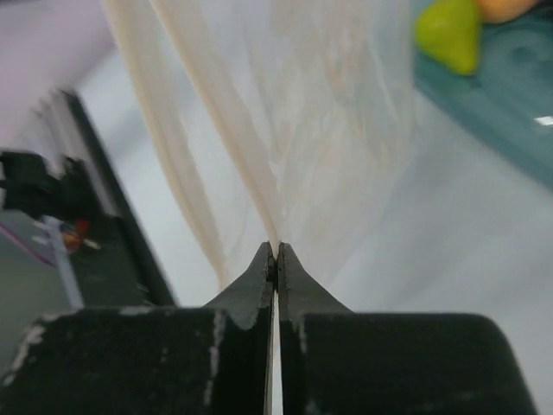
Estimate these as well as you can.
- Please report the distance between the lens and point (88,24). I need it in cm. Tell me briefly.
- Close to 65.0 cm.
- Please report the distance between the lens and point (22,100). I need it in cm. Tell me briefly.
- Close to 68.7 cm.
- Please report the distance between the lens and point (536,359). I need it in cm. Tell me briefly.
- Close to 31.1 cm.
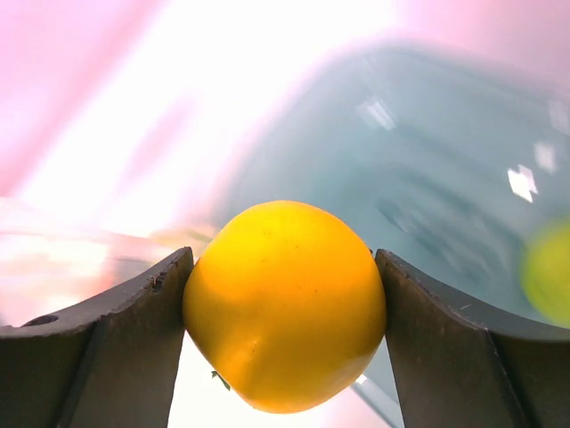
- Please report the distance between the lens and point (296,53). I need it in cm. Tell me briefly.
- Close to 47.6 cm.
- Please report the distance between the lens and point (16,174). I need it in cm. Tell me briefly.
- Close to 65.8 cm.
- Please report the distance between the lens and point (401,208). I need it in cm. Tell me briefly.
- Close to 35.3 cm.
